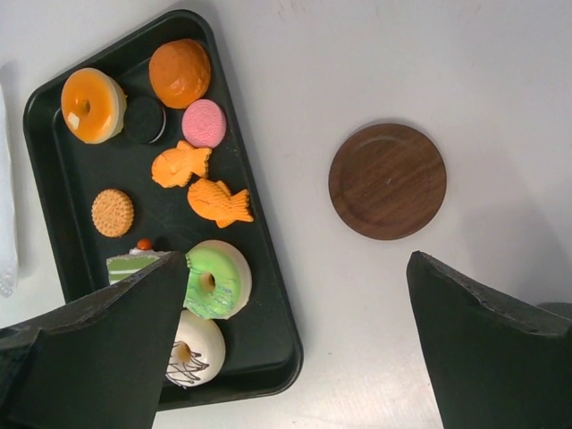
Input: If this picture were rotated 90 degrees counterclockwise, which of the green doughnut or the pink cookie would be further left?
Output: the pink cookie
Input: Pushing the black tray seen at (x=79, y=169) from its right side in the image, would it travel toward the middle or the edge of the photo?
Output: the edge
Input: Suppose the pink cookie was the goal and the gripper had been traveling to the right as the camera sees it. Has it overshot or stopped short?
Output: overshot
